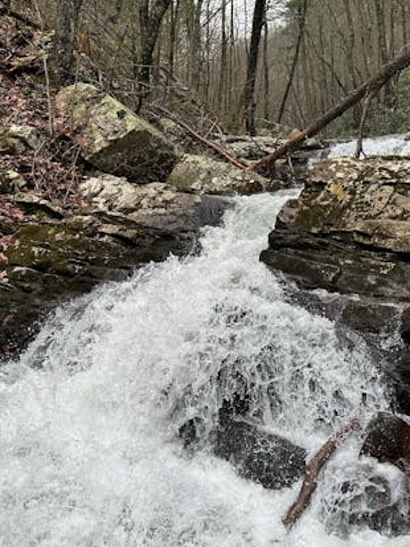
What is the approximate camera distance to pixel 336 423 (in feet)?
15.0

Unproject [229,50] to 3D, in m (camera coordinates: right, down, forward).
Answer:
(1.25, -11.49, 26.84)

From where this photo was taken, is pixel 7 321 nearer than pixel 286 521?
No

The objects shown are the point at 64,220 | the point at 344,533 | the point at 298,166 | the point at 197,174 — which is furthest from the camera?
the point at 298,166

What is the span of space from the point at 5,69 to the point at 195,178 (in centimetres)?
353

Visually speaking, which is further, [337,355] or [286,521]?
[337,355]

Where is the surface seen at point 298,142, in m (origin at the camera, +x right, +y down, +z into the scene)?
(1.32, -1.85, 7.41)

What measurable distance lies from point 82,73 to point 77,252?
4708mm

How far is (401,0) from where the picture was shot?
913 inches

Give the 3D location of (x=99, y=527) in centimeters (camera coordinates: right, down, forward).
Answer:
(-68, 165, 380)

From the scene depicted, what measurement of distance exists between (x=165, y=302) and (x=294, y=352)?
170cm

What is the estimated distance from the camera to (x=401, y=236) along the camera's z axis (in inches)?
218

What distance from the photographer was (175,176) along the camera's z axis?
872 cm

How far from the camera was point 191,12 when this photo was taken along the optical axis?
20906mm

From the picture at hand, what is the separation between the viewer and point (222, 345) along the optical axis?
5.20 m

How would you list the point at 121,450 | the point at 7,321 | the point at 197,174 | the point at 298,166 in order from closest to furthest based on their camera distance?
the point at 121,450, the point at 7,321, the point at 197,174, the point at 298,166

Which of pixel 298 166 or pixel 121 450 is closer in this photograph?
pixel 121 450

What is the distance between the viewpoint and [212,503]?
13.0 feet

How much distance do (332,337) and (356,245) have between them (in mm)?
1290

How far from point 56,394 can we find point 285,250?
2966 millimetres

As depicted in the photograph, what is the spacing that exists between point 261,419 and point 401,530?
1446 millimetres

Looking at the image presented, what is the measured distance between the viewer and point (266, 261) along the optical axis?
21.4 feet

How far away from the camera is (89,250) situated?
6.60 meters
